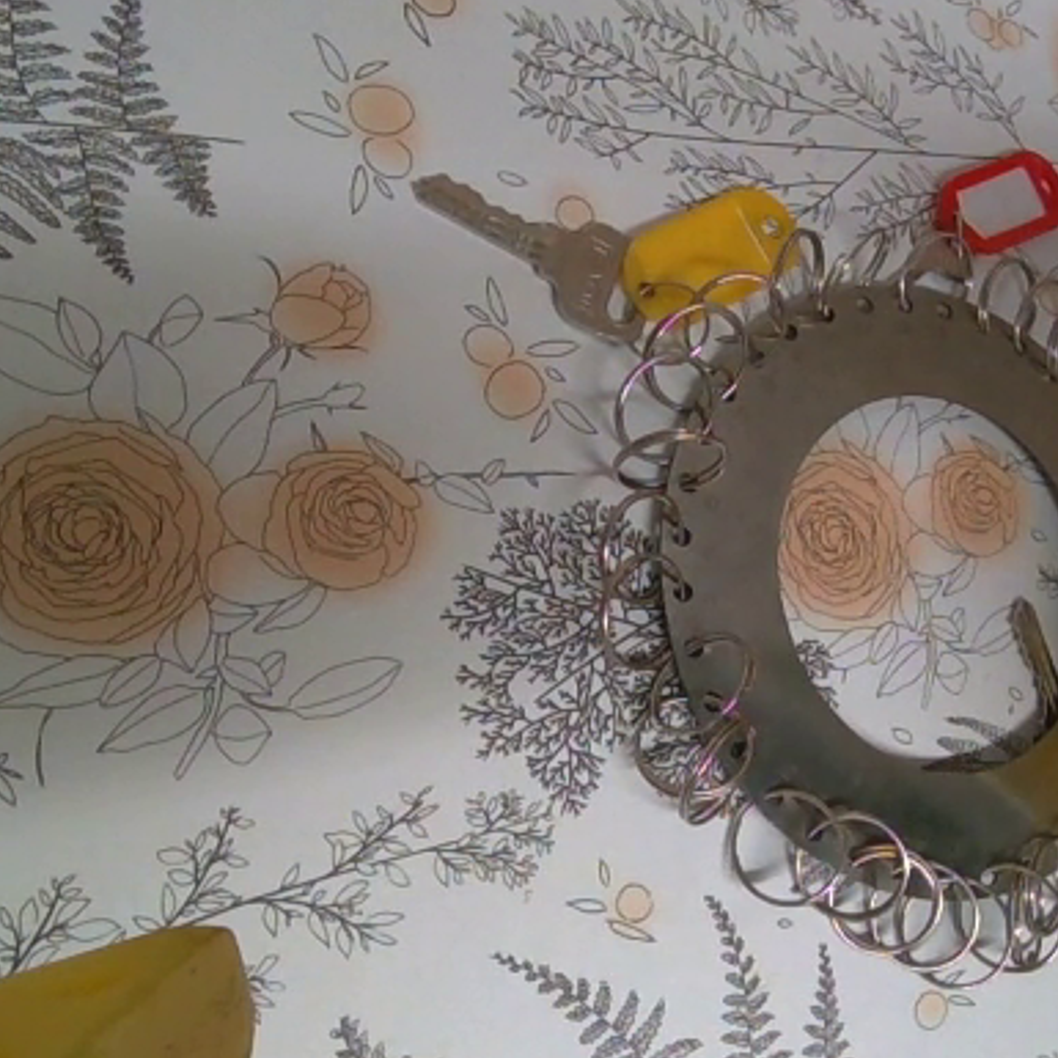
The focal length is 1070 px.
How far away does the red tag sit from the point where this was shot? 27.6 centimeters
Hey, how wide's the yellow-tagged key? 2.3 centimeters
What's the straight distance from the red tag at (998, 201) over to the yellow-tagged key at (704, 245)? 9.3 centimeters
